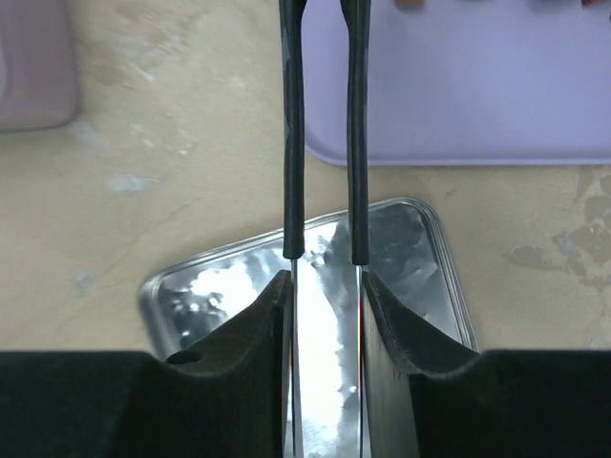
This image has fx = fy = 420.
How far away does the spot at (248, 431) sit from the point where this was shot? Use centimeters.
6.2cm
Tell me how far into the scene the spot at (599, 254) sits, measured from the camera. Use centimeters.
23.8cm
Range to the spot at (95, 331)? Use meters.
0.271m
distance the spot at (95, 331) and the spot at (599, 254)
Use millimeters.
317mm
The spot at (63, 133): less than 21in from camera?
Yep
